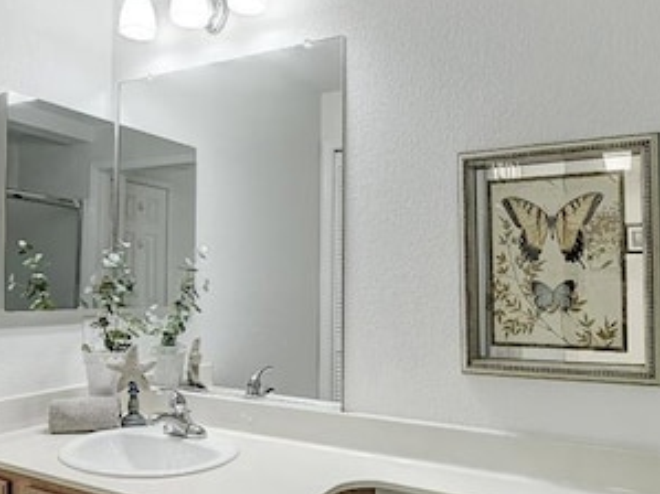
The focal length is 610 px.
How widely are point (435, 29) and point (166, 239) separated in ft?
3.72

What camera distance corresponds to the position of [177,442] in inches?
71.6

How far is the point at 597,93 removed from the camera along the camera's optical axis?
1524 mm

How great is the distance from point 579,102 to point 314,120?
76 centimetres

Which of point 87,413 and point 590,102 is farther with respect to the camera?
point 87,413

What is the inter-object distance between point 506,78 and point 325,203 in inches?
24.0

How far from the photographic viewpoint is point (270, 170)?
1.99 m

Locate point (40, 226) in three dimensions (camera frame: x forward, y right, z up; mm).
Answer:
(2078, -967, 62)

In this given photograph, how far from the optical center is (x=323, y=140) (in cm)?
188

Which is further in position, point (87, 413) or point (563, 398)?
point (87, 413)

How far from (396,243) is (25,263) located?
1219 mm

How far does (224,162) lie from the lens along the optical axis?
6.86 ft

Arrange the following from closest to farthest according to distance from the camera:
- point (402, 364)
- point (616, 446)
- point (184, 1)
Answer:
point (616, 446) < point (402, 364) < point (184, 1)

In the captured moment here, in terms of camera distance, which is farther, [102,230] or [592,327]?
[102,230]

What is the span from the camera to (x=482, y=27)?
5.50ft

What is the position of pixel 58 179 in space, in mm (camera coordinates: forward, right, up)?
(2143, -930, 221)

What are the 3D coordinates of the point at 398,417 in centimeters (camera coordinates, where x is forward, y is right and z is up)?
(168, 19, -49)

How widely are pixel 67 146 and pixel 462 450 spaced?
1.65 metres

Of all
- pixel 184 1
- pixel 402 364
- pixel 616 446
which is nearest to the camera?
pixel 616 446

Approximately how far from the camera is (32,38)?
211cm

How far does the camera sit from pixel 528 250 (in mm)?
1550

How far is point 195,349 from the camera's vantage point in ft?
6.83

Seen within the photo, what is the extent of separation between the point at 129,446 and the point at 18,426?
1.31 ft
